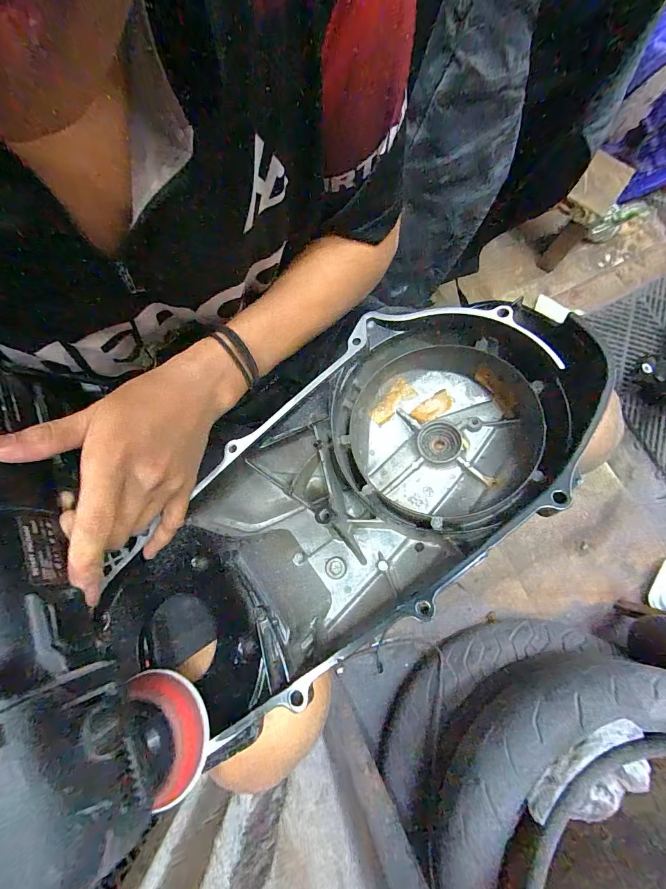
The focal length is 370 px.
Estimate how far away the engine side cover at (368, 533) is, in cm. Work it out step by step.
Edges: (125, 673), (571, 313)
Actual size ≈ 43.7 cm
Apparent size = √((571 - 125)² + (673 - 313)²) = 573 px
Distance from the camera = focal length · actual size / apparent size = 370 · 43.7 / 573 = 28.2 cm
